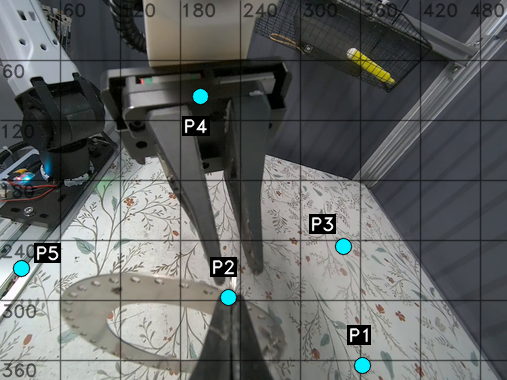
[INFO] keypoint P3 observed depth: 48.2 centimeters
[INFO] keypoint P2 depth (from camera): 9.0 centimeters
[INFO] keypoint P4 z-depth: 10.5 centimeters
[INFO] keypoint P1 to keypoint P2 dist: 33.5 centimeters
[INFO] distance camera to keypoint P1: 31.9 centimeters
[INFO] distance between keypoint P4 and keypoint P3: 46.2 centimeters
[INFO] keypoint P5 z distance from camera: 23.0 centimeters
